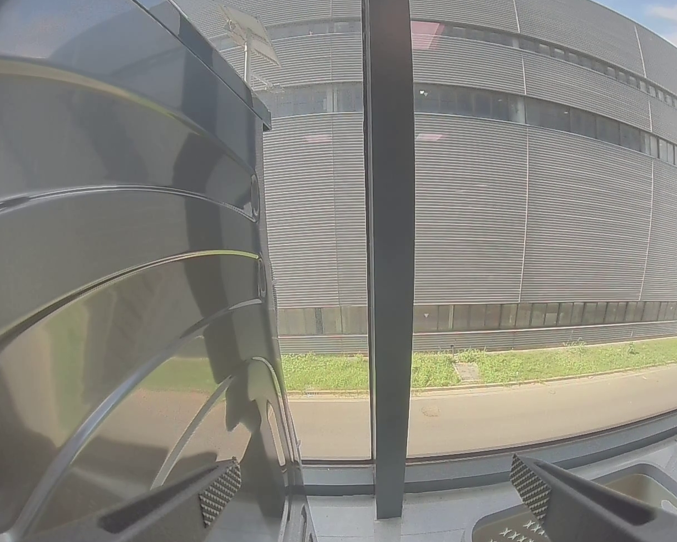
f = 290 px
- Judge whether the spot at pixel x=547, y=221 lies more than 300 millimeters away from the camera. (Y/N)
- Y
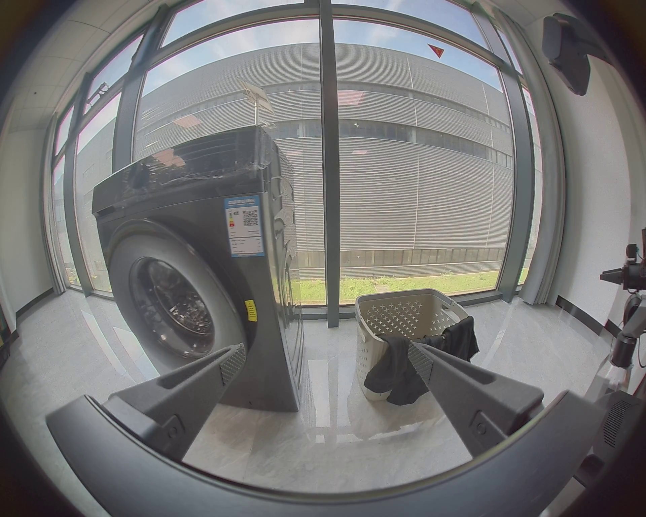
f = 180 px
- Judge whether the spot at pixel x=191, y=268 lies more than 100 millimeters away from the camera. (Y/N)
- Y
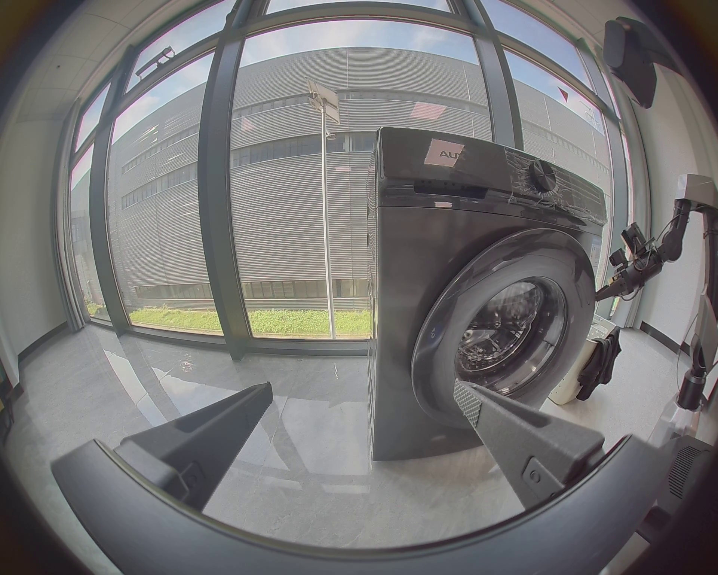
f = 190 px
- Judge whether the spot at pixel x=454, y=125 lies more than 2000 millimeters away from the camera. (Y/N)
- N
